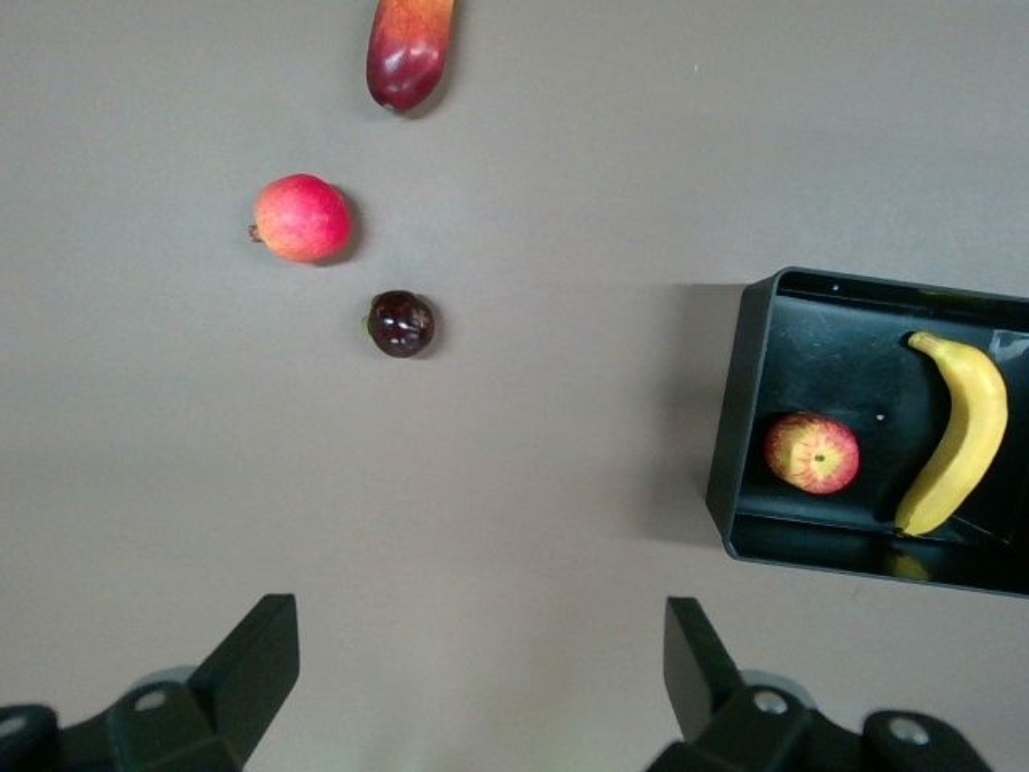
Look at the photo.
- From the camera's perspective, is 'to the left of the mango' a wrong description of where the apple is?
- Yes.
- I want a half-size crop that includes the apple. Which half do I discard, right or left?
- Left.
- If the column index for the banana were accidentally copied from the mango, would it be too large or too small, with columns numbered left to right?
- Too small.
- If a divider is placed between the round red fruit at pixel [303, 217] and the banana, on which side of it in the image does the round red fruit at pixel [303, 217] end up, right or left?
- Left.
- If a loop walks image rows from top to bottom, which of the round red fruit at pixel [303, 217] or the mango does it hit first?
- The mango.
- Which is safer from a crop that removes the bottom part of the photo, the round red fruit at pixel [303, 217] or the apple?
- The round red fruit.
